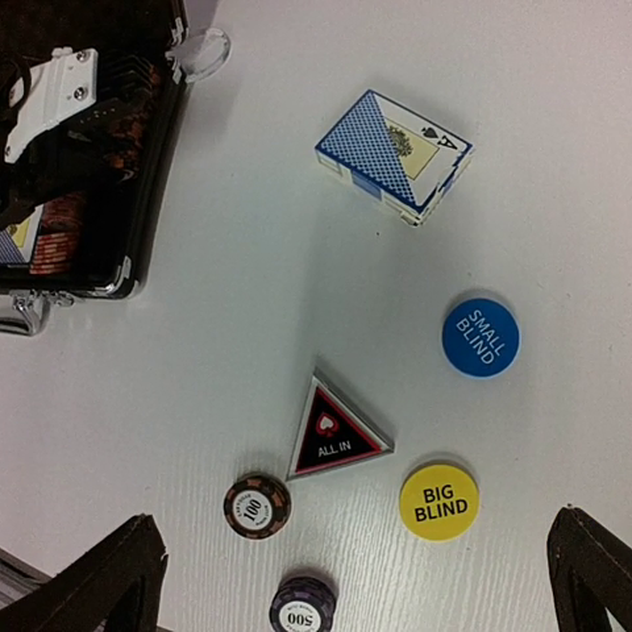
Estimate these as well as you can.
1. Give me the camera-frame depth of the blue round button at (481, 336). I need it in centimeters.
The depth is 28.0 cm.
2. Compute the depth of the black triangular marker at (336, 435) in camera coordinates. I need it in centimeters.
Looks like 27.4 cm.
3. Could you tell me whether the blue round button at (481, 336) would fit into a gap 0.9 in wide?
No.
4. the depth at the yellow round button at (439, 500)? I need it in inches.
I'd say 10.3 in.
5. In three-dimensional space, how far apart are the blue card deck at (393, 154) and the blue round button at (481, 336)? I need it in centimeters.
Roughly 13.4 cm.
